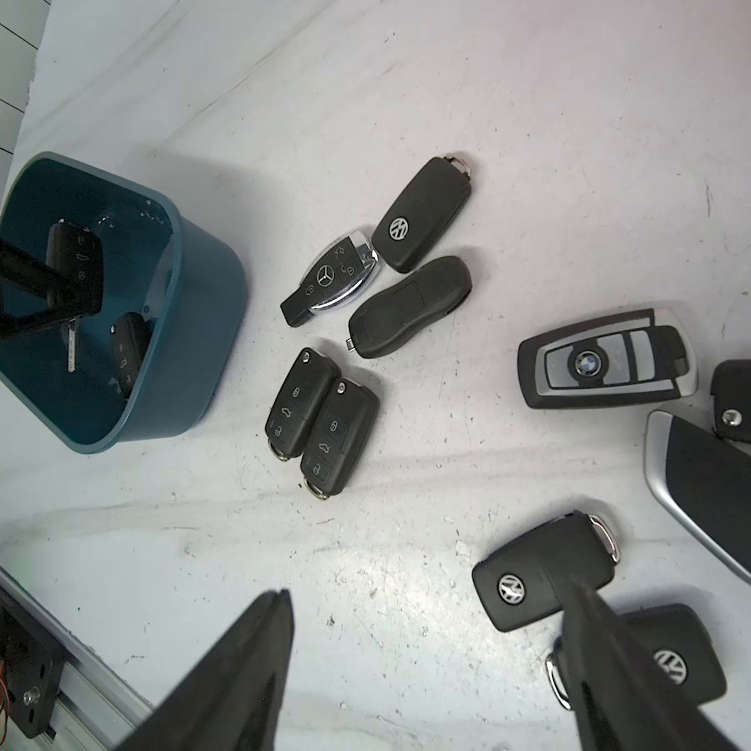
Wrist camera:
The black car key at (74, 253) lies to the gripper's left.
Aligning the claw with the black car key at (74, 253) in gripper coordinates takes 10 inches left and 1 inch up.
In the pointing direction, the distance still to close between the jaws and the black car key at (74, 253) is 10 inches.
